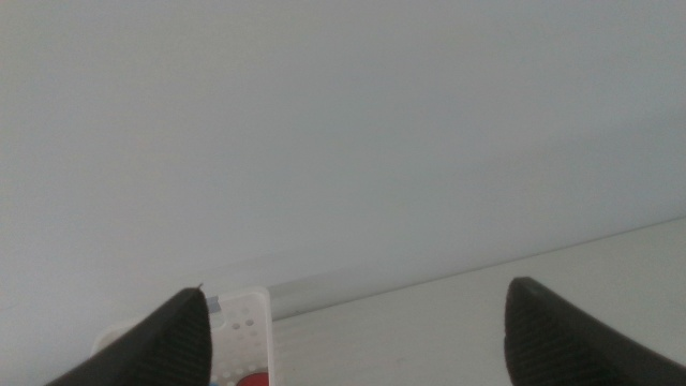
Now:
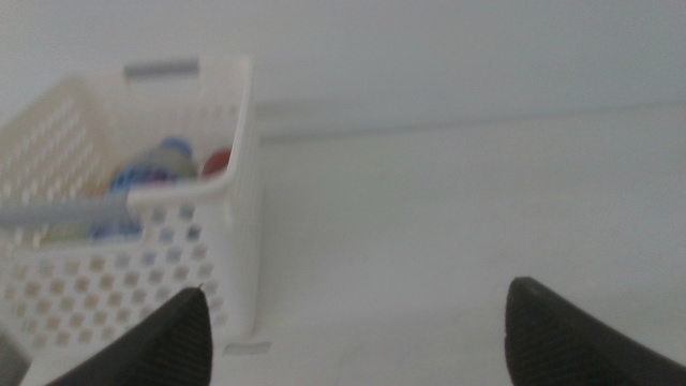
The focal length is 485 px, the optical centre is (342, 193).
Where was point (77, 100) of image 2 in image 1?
hidden
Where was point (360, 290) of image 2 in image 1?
out of view
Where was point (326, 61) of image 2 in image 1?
[331, 241]
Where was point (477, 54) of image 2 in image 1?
[471, 211]
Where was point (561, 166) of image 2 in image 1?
hidden
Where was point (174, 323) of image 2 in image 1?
on the gripper
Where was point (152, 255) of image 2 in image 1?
out of view
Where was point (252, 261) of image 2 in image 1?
out of view
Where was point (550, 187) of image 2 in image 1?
hidden
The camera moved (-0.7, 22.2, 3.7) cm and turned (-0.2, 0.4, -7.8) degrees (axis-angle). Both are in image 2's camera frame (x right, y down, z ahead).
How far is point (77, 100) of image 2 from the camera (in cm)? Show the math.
In image 1: hidden, so can't triangulate
Depth ~ 47.8 cm
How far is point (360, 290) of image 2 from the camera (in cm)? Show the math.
In image 1: out of view, so can't triangulate
Depth ~ 41.0 cm
